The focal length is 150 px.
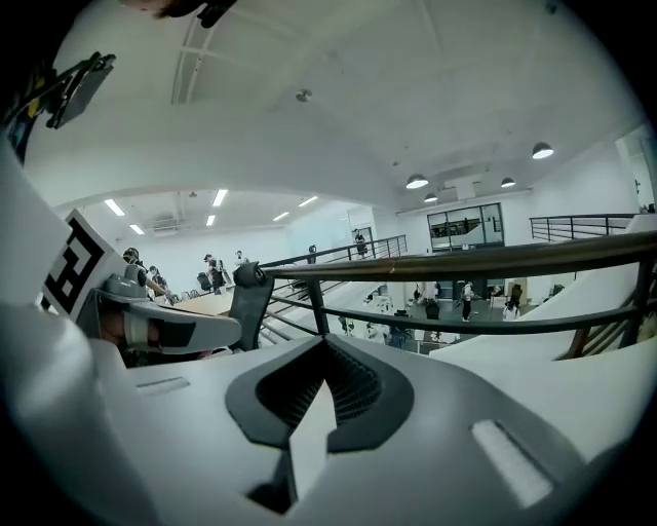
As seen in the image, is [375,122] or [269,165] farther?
[375,122]

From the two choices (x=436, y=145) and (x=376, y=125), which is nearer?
(x=376, y=125)

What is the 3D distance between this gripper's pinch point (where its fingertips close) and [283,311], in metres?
2.51

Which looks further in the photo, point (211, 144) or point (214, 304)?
point (211, 144)

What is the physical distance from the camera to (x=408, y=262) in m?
0.44

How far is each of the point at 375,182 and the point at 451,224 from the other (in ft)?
13.29

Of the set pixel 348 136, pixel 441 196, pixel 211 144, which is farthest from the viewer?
pixel 441 196

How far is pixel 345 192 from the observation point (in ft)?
11.45

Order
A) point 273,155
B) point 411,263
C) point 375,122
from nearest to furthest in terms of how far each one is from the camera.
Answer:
point 411,263 → point 273,155 → point 375,122

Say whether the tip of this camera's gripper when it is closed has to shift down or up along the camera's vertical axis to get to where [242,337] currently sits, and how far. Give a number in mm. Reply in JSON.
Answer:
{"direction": "down", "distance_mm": 441}

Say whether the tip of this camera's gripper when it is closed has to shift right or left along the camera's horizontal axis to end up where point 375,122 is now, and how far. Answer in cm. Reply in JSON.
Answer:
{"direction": "right", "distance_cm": 96.5}

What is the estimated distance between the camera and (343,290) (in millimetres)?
3329

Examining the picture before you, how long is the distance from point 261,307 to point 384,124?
3.83 meters

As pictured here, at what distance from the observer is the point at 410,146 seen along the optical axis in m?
3.07

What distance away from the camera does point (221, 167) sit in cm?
164.5

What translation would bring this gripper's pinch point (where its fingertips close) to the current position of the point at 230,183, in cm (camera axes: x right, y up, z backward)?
(-132.6, 111.6, -168.3)

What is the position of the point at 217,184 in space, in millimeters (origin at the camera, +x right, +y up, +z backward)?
(-1470, 1016, -1678)

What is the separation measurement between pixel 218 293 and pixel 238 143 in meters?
2.10

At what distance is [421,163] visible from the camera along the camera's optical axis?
3.73 metres

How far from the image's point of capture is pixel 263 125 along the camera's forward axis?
185.3cm

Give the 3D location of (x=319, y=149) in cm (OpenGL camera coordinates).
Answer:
(-16.0, 221.9, -269.5)

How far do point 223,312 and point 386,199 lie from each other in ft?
18.09

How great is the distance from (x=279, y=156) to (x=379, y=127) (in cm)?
219.2

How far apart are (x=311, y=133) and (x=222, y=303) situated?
316.6cm

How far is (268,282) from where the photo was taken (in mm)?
953

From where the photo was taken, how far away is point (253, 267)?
0.98 metres

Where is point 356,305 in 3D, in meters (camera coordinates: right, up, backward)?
(0.681, -1.055, -3.532)
